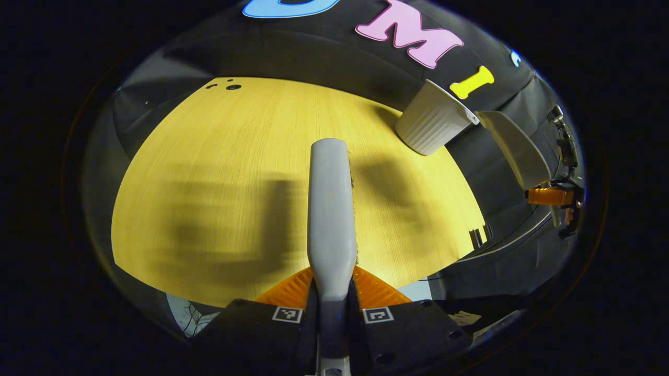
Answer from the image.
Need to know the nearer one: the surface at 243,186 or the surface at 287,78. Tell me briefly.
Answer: That's the surface at 243,186.
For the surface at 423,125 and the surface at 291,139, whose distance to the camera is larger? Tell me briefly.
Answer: The surface at 423,125 is farther.
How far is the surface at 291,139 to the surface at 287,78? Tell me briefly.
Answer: My estimate is 39.7 cm.
